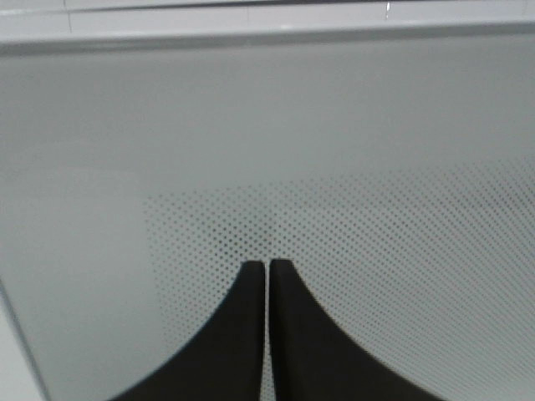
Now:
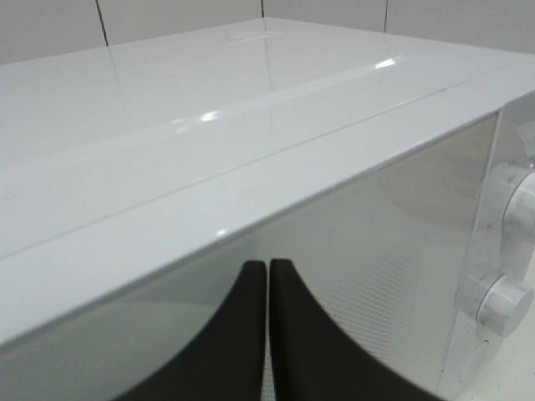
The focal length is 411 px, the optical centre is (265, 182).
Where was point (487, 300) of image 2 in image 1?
out of view
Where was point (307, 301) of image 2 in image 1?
on the gripper
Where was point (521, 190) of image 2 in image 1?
out of view
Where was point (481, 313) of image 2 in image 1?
out of view
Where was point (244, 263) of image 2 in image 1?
on the gripper
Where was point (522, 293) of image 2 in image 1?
out of view
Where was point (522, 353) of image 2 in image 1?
out of view
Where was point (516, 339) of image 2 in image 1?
out of view
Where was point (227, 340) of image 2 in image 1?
on the gripper
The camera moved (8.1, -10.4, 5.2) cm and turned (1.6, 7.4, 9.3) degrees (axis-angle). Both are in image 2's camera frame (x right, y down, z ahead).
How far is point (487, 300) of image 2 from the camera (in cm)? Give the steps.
Match in image 1: out of view, so can't triangulate
Estimated depth ≈ 24.8 cm
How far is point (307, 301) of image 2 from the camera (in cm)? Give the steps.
Match in image 1: it moves with the camera, so can't triangulate
Estimated depth ≈ 9.3 cm
